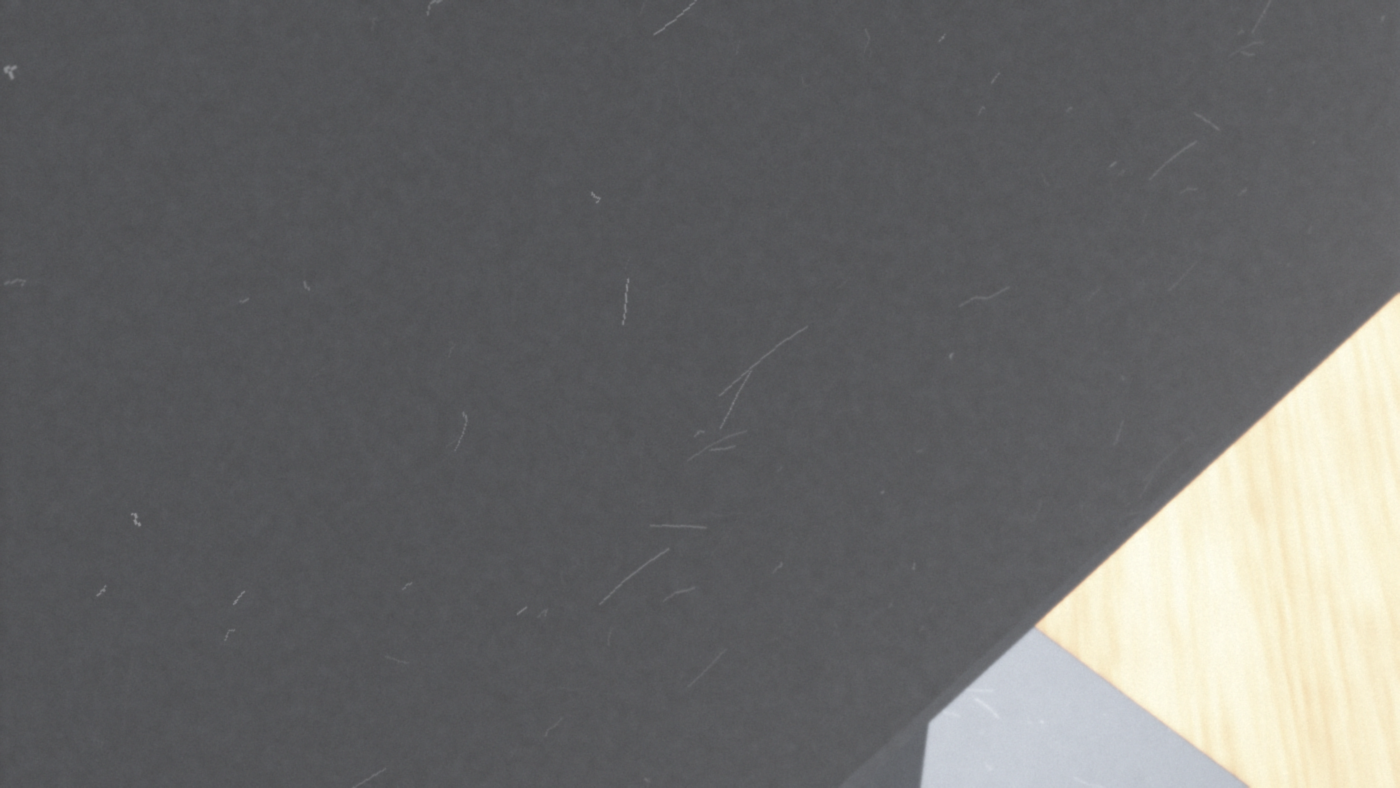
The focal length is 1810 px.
Query: depth check: pixel [418, 707] vs pixel [1154, 396], which is farther
Result: Pixel [1154, 396] is more distant.
Query: depth check: pixel [1297, 406] vs pixel [1120, 451], which is farther
Result: Pixel [1297, 406] is more distant.
Query: depth check: pixel [359, 572] vs pixel [1271, 376], which is farther
Result: Pixel [1271, 376] is more distant.
Query: Estimate depth: pixel [1269, 378]. Measure in millimetres.
Result: Close to 509 millimeters.
